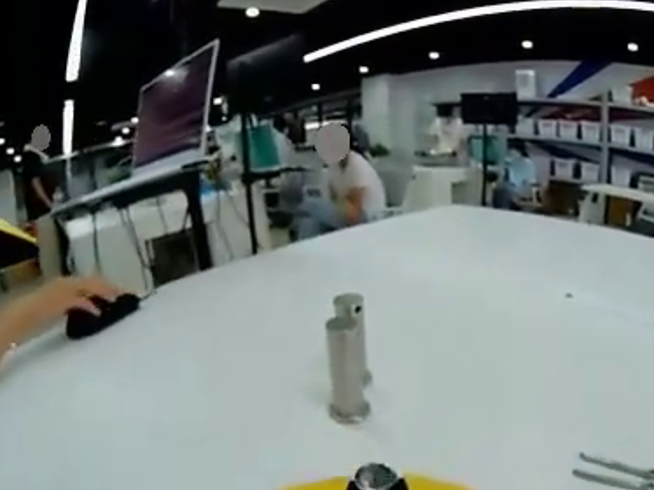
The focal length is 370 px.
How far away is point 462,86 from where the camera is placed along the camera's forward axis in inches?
208.90

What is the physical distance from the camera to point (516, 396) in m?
0.21

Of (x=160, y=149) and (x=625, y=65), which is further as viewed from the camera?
(x=625, y=65)

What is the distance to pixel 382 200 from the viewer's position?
7.660ft

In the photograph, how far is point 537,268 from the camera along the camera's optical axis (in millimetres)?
464

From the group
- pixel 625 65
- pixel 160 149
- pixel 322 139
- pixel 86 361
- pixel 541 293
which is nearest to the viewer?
pixel 86 361

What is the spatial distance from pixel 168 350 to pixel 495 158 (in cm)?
412.6

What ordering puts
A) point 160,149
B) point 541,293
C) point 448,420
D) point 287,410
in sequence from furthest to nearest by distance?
point 160,149 > point 541,293 > point 287,410 > point 448,420

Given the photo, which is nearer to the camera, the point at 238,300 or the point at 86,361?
the point at 86,361

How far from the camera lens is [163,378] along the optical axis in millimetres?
273

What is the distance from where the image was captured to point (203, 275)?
1.806 feet

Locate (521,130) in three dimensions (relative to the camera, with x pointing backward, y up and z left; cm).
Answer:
(-470.6, 179.2, -274.0)

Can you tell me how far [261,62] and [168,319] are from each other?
180.7cm

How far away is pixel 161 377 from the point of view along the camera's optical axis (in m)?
0.28

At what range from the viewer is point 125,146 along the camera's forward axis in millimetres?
4760

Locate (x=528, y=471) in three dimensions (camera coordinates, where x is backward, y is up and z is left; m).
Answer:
(-0.145, -0.115, -0.105)

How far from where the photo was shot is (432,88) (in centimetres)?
563.8

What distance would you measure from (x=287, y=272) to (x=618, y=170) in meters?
5.08

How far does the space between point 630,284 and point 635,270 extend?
0.09 meters

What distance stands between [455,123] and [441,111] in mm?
1300

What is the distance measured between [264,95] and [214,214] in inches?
27.84

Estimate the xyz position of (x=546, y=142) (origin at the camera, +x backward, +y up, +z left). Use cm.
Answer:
(-446.3, 159.0, -300.5)

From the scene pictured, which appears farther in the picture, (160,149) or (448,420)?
(160,149)
